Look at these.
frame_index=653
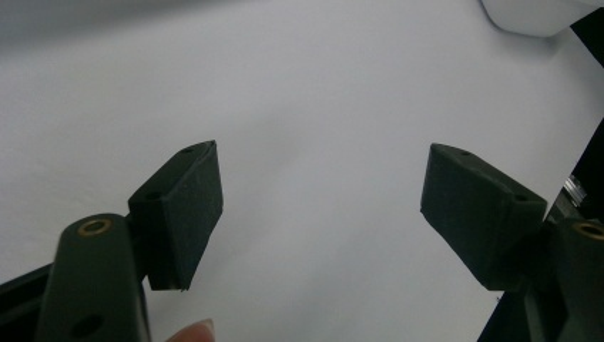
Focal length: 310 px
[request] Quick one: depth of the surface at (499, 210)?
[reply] 77 millimeters
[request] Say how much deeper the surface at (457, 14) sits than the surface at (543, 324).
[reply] 244 millimeters
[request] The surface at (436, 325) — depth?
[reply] 182 millimeters
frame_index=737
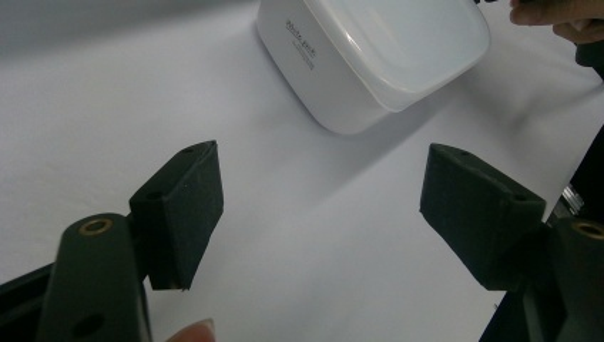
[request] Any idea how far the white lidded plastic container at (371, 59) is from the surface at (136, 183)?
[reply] 124 millimeters
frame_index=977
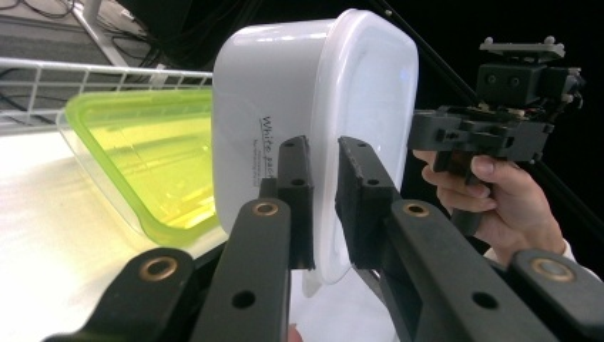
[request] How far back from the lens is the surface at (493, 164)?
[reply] 226 millimeters
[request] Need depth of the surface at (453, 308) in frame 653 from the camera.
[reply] 191 millimeters
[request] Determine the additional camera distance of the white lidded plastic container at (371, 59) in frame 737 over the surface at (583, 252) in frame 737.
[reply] 82 millimeters
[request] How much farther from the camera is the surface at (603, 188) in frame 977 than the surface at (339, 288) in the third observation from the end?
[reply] 779 millimeters
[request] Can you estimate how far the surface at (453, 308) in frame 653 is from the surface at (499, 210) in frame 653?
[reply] 144 millimeters
